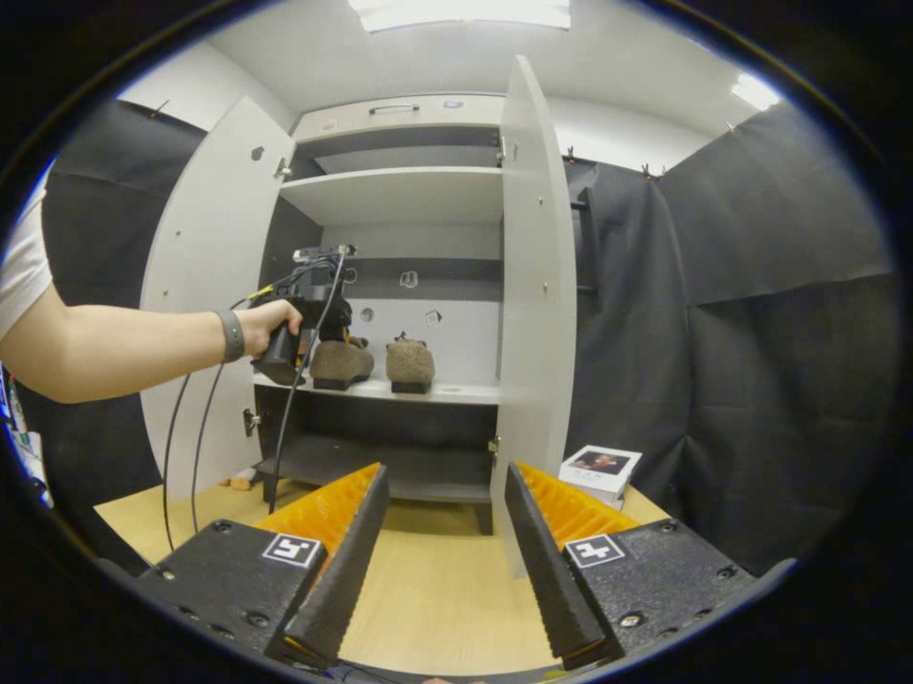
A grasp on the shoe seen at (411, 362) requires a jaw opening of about 6.8 cm.
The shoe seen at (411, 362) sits 43.3 cm from the camera.
